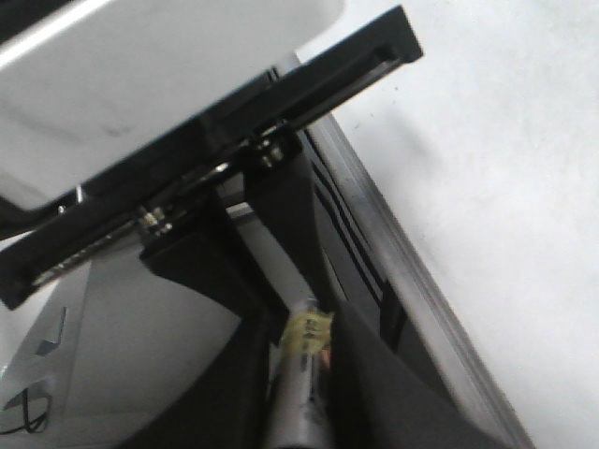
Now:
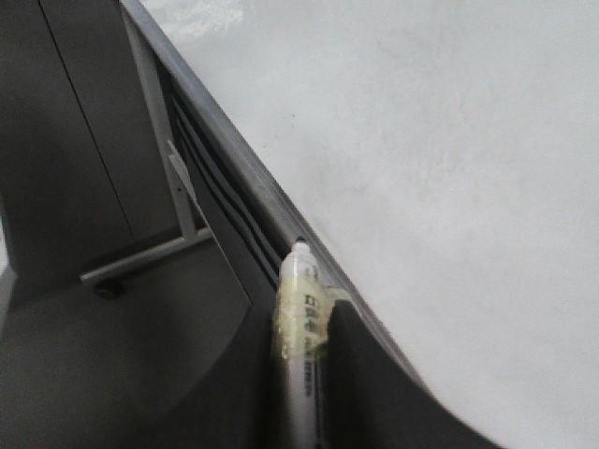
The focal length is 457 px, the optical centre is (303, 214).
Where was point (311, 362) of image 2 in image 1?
moved
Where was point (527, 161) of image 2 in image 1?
out of view
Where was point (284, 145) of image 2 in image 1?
[382, 127]
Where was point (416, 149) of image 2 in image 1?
[579, 153]
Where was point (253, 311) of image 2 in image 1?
on the gripper
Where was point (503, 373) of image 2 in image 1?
out of view
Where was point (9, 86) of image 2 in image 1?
hidden
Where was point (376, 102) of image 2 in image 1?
[520, 77]
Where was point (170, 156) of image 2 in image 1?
hidden
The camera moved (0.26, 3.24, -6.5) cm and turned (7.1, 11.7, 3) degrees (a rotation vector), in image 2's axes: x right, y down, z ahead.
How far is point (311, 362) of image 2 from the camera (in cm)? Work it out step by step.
Match in image 1: it moved, so can't triangulate
Depth ≈ 9.6 cm
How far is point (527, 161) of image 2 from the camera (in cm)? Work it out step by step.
Match in image 1: out of view, so can't triangulate
Depth ≈ 22.2 cm
